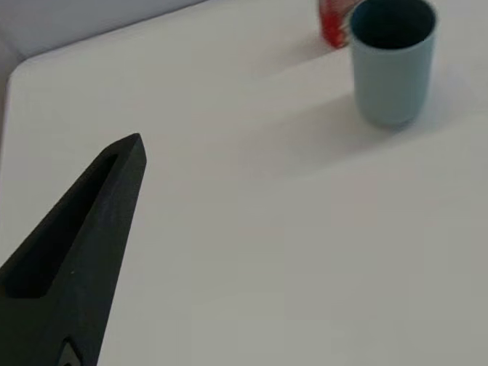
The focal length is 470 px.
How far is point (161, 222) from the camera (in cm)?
43.1
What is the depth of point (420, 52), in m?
0.357
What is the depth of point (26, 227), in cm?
45.5
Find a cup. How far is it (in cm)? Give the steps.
Position in the image: (392, 20)
Edge pixels: (350, 53), (429, 65)
Apparent span = √((429 - 350)² + (65 - 53)²) = 80 px
Physical span ≈ 6.4 cm
Distance from the camera = focal length · physical span / apparent span = 470 · 6.4 / 80 = 37.6 cm
